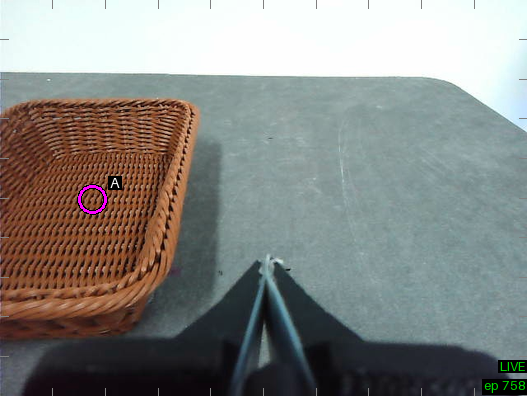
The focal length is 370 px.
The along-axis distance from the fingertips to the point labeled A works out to 21 cm.
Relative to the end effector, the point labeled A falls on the left.
